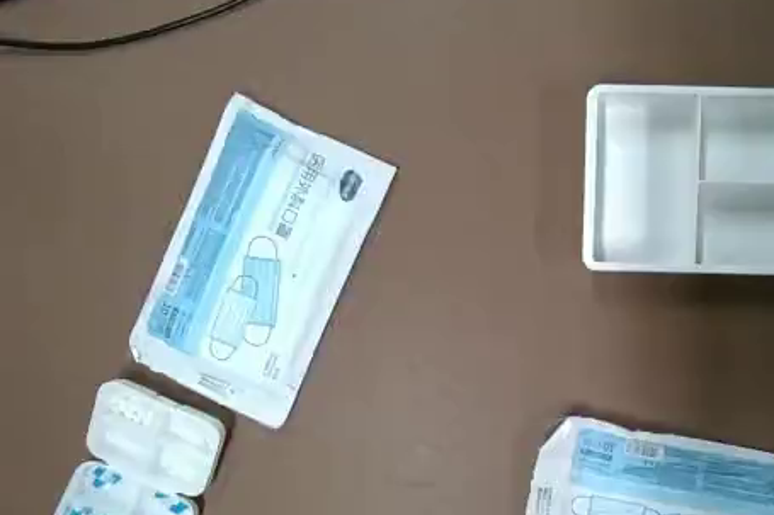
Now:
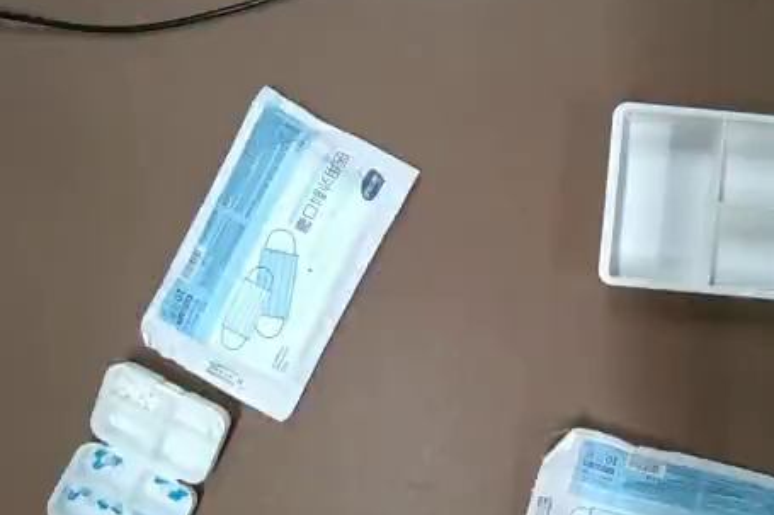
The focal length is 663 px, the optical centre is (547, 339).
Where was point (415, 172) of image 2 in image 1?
[393, 170]
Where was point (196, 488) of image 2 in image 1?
[196, 500]
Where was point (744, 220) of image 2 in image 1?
[727, 196]
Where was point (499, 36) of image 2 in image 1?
[467, 26]
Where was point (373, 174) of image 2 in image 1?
[350, 174]
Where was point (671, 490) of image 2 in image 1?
[670, 473]
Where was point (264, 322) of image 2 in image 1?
[251, 330]
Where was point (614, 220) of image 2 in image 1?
[596, 204]
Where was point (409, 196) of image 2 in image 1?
[388, 194]
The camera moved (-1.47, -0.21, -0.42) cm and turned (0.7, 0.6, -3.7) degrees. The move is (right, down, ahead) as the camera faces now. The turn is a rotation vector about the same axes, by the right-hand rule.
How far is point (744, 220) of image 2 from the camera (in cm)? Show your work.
Match in image 1: (727, 196)
Lens distortion: small
Corrected for the turn = (727, 196) rotated by (-0.7, -0.6, 3.7) degrees = (728, 216)
Disparity in x = 728 − 744 = -16 px
Pixels from centre = 728 − 547 = 181 px
Depth = (focal length × move right − pixels from centre × move ahead) / disparity = (663 × (-1.47) − 181 × (-0.42)) / (-16) = (-974.61 − (-76.02)) / (-16) = -898.59 / (-16) = 56.2 cm
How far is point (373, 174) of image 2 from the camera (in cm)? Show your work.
Match in image 1: (350, 174)
Lens distortion: small
Corrected for the turn = (350, 174) rotated by (-0.7, -0.6, 3.7) degrees = (354, 170)
Disparity in x = 354 − 373 = -19 px
Pixels from centre = 354 − 547 = -193 px
Depth = (focal length × move right − pixels from centre × move ahead) / disparity = (663 × (-1.47) − (-193) × (-0.42)) / (-19) = (-974.61 − 81.06) / (-19) = -1055.67 / (-19) = 55.6 cm
